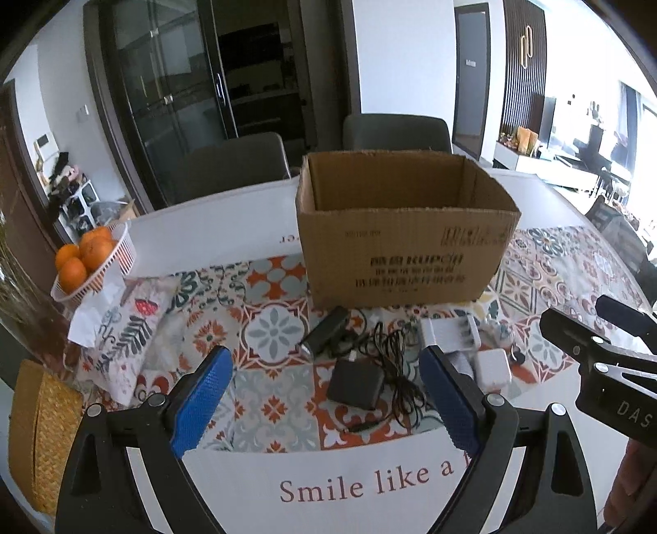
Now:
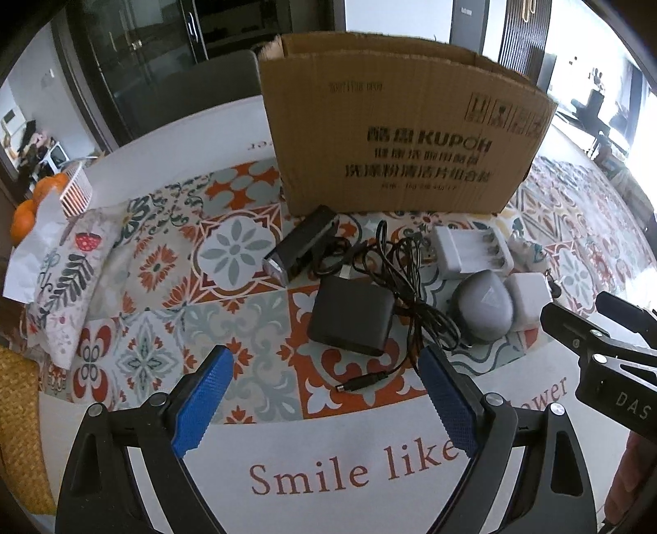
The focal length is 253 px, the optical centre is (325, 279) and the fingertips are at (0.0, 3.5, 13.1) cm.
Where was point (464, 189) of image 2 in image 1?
[445, 287]
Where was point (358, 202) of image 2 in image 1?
[365, 301]
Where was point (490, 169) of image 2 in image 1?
[464, 273]
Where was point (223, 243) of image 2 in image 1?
[265, 326]
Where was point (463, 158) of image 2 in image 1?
[442, 269]
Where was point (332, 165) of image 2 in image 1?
[346, 279]
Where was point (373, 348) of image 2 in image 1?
[368, 406]
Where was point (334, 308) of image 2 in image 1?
[344, 378]
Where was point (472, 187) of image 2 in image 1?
[451, 285]
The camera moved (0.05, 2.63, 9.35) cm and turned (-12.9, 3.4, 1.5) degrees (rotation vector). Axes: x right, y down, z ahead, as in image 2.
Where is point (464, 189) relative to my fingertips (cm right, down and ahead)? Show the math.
Match in image 1: (445, 287)
Lens distortion: too large to triangulate
Depth ≈ 20.2 cm
Right of the camera ≈ 13.1 cm
Down from the camera ≈ -8.5 cm
Offset = (right, down, depth) - fingertips = (13.1, -8.5, 20.2) - (0.0, 3.5, 13.1) = (13.1, -12.0, 7.1) cm
Between the fingers? no
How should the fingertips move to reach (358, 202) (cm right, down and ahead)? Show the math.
Match in image 1: (365, 301)
Lens distortion: too large to triangulate
Depth ≈ 22.5 cm
Right of the camera ≈ 3.1 cm
Down from the camera ≈ -7.1 cm
Offset = (right, down, depth) - fingertips = (3.1, -7.1, 22.5) - (0.0, 3.5, 13.1) = (3.1, -10.6, 9.4) cm
Between the fingers? no
